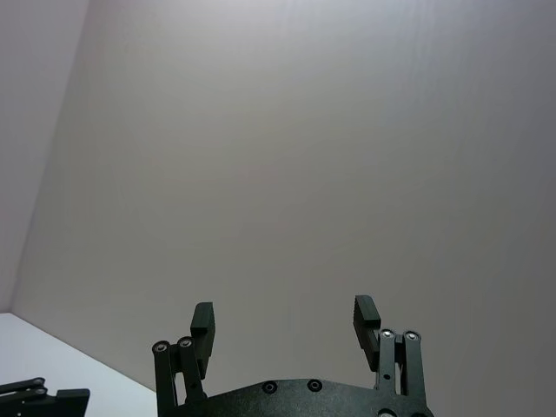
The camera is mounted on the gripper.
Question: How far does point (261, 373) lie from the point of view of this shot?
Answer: Maybe 0.487 m.

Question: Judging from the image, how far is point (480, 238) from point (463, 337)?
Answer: That's roughly 0.113 m.

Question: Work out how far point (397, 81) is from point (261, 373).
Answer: Around 0.450 m.

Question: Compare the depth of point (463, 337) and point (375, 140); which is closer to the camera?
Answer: Point (463, 337), I think.

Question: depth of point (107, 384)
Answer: It's about 0.541 m away.

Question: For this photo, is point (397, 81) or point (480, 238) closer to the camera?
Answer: The nearer one is point (480, 238).

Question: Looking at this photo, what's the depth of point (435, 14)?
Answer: 0.455 m or so.

